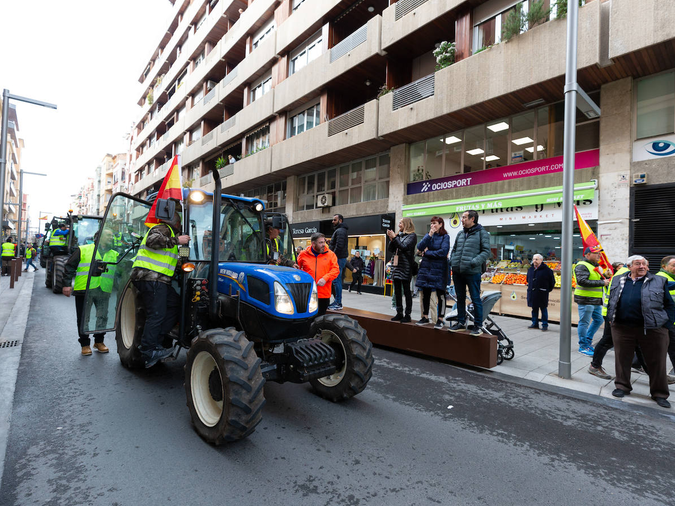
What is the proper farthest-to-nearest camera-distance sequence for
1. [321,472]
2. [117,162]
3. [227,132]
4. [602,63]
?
[117,162] → [227,132] → [602,63] → [321,472]

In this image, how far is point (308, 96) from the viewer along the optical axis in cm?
1946

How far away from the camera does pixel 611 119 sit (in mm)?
10084

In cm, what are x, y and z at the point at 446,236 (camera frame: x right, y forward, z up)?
(180, 635, 26)

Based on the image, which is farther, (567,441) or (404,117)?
(404,117)

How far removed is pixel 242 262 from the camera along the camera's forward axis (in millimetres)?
4712

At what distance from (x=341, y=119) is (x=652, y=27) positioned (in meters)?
10.9

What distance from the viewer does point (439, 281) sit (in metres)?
6.34

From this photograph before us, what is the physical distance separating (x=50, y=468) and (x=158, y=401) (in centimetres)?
132

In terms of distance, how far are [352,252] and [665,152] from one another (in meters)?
11.5

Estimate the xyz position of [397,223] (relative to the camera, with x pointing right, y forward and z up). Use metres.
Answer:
(2.40, 15.44, 1.16)

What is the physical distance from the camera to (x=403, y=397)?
4.67 m

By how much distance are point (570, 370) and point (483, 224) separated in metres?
7.58

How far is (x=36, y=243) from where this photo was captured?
3048 cm

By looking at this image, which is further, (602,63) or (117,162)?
(117,162)

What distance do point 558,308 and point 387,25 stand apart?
470 inches

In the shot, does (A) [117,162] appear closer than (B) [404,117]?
No

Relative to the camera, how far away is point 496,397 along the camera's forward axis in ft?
16.0

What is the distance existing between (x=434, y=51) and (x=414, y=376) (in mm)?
11926

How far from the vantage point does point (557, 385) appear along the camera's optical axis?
5.48 m

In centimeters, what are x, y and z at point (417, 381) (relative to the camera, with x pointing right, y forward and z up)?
(110, 531, -177)

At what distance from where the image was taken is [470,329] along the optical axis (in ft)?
20.8

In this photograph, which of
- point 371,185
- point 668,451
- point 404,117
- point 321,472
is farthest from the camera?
point 371,185
